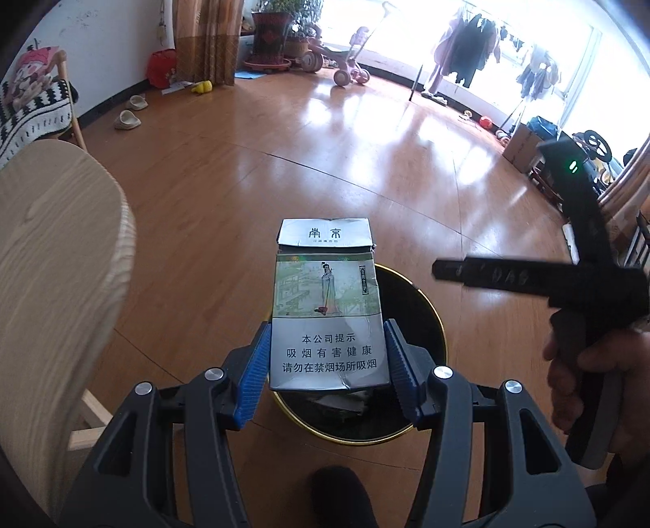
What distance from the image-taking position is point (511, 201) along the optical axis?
1.194m

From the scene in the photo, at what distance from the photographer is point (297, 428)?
1.378ft

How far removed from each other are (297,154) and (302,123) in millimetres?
315

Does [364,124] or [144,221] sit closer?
[144,221]

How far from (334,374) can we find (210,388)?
5.5 cm

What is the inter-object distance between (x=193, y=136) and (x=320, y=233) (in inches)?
43.68

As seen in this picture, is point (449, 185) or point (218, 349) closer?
point (218, 349)

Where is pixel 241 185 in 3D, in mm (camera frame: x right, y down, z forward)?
(-280, -260, 767)

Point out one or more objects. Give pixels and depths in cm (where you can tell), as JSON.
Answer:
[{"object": "light wooden tabletop", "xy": [52, 252]}, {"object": "tricycle", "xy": [345, 60], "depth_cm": 156.4}]

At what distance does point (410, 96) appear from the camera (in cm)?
190.6

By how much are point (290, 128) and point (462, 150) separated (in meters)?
1.193

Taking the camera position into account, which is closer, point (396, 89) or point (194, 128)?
point (194, 128)

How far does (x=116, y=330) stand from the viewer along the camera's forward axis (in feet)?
1.411

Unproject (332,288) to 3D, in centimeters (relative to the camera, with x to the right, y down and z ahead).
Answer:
(0.3, 1.2, 12.4)

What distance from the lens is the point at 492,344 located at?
0.610 metres

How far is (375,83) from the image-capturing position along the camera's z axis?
1.996m

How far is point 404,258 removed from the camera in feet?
2.380

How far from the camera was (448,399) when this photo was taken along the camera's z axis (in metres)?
0.060
